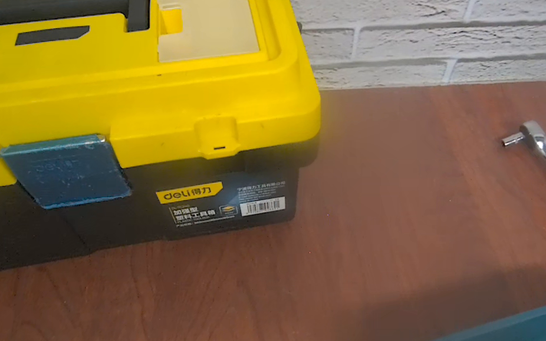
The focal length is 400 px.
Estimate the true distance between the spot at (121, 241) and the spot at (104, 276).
Approximately 0.035 m
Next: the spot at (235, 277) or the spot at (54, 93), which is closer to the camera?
The spot at (54, 93)
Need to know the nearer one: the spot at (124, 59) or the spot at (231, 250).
The spot at (124, 59)
